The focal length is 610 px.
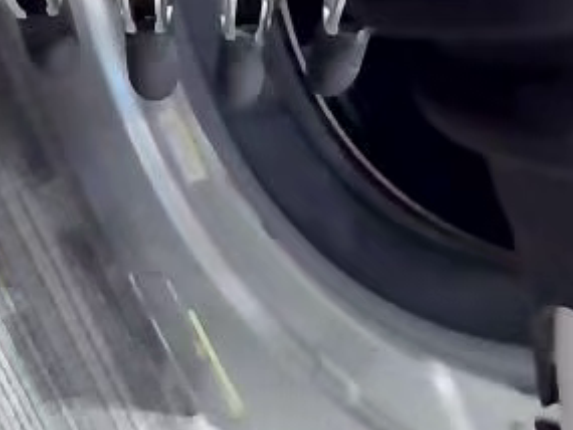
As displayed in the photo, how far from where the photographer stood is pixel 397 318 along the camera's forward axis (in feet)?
1.011

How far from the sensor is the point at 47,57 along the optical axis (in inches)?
6.06

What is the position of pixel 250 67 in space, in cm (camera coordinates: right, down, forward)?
(-1.0, -4.0, 16.3)

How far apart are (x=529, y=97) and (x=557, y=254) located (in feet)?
0.064

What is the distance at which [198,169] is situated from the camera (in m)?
0.345

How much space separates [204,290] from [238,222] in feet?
0.212

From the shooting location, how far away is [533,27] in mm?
58

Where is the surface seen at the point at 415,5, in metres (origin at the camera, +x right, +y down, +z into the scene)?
(0.013, -0.022, 0.063)

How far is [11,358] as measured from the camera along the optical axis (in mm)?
553

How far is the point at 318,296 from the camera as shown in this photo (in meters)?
0.338

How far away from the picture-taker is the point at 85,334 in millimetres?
583

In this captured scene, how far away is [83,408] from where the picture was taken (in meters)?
0.583

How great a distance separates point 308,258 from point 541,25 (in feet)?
0.933

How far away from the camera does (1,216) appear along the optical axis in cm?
54.7

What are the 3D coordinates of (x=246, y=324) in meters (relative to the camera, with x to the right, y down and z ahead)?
(-0.025, 0.066, 0.373)
